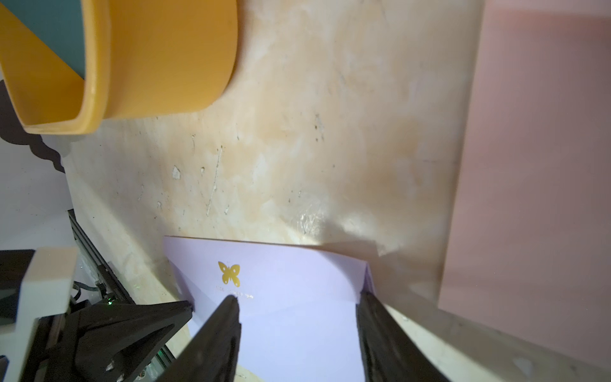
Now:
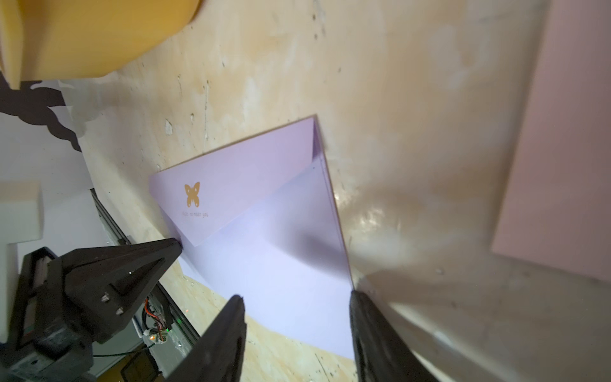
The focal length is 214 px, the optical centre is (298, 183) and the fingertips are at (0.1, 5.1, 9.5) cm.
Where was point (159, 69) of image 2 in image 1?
[173, 125]
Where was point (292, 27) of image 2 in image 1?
[298, 128]
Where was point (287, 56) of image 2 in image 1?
[293, 146]
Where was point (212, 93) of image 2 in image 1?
[224, 156]
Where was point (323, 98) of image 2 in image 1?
[320, 182]
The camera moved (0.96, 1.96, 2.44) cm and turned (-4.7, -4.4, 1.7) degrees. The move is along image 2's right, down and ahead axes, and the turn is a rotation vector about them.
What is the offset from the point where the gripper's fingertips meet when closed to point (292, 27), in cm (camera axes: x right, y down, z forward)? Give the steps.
Match in image 1: (298, 128)
Lens distortion: small
Without the rotation = (298, 128) rotated by (4.7, 4.4, -1.7) degrees = (313, 108)
Parallax in y = 108 - 27 = 81 px
Pixels from centre = 108 - 183 = -75 px
Depth = (focal length * move down - pixels from centre * move ahead) / parallax = (214 * 1.96 - (-75) * 2.44) / 81 = (419.44 - (-183)) / 81 = 602.44 / 81 = 7.4 cm
Right of the camera: about -0.2 cm
Down from the camera: about -5.1 cm
Offset = (right, down, depth) - fingertips = (-0.2, -5.1, 7.4) - (0.1, 5.1, 9.5) = (-0.3, -10.2, -2.1) cm
If I closed now, would that point be between the fingertips? no
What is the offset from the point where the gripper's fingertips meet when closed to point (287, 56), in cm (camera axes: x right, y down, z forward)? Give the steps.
Match in image 1: (293, 146)
Lens distortion: small
Without the rotation = (293, 146) rotated by (4.7, 4.4, -1.7) degrees = (308, 127)
Parallax in y = 127 - 56 = 71 px
Pixels from centre = 127 - 183 = -56 px
Depth = (focal length * move down - pixels from centre * move ahead) / parallax = (214 * 1.96 - (-56) * 2.44) / 71 = (419.44 - (-136.64)) / 71 = 556.08 / 71 = 7.8 cm
Right of the camera: about -0.4 cm
Down from the camera: about -4.3 cm
Offset = (right, down, depth) - fingertips = (-0.4, -4.3, 7.8) - (0.1, 5.1, 9.5) = (-0.5, -9.4, -1.7) cm
If I closed now, would that point be between the fingertips? no
